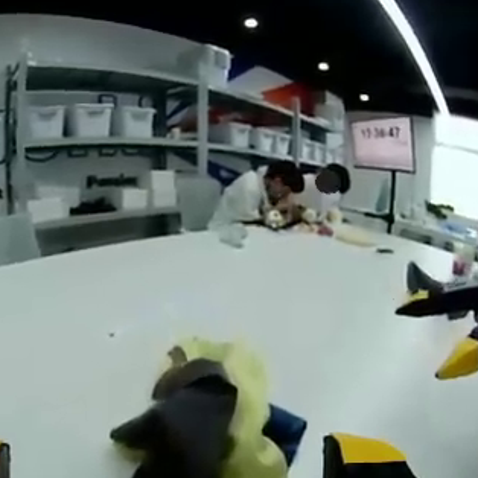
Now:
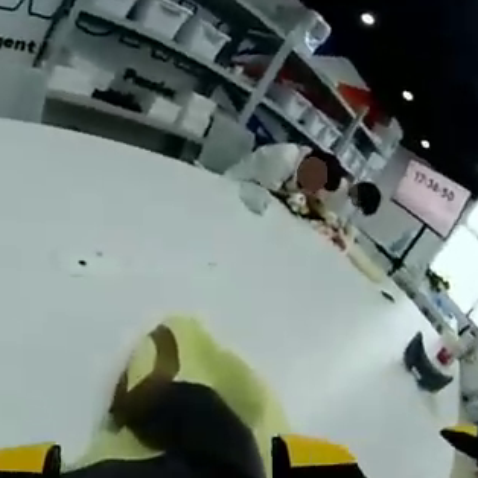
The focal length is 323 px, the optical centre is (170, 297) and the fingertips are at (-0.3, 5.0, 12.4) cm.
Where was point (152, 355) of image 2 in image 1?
[170, 364]
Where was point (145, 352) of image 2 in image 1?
[166, 365]
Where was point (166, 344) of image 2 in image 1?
[178, 354]
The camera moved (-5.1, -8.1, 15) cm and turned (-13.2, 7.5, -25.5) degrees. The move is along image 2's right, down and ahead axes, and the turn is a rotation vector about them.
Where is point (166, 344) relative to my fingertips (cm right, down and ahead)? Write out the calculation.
Match in image 1: (178, 354)
Lens distortion: small
Without the rotation = (178, 354) rotated by (13.2, -7.5, 25.5) degrees = (128, 270)
Shift in y = 270 - 344 = -74 px
Pixels from centre = 270 - 297 = -27 px
Depth = (focal length * move down - pixels from centre * move ahead) / shift = (323 * (-8.1) - (-27) * 15) / (-74) = (-2616.3 - (-405)) / (-74) = -2211.3 / (-74) = 29.9 cm
Right of the camera = (x - centre x) * depth / focal length = (166 - 170) * 29.9 / 323 = -0.4 cm
Down from the camera = (y - centre y) * depth / focal length = (344 - 297) * 29.9 / 323 = 4.4 cm
Offset = (right, down, depth) - fingertips = (-0.4, 4.4, 29.9) - (-0.3, 5.0, 12.4) = (-0.1, -0.6, 17.5) cm
Between the fingers? no
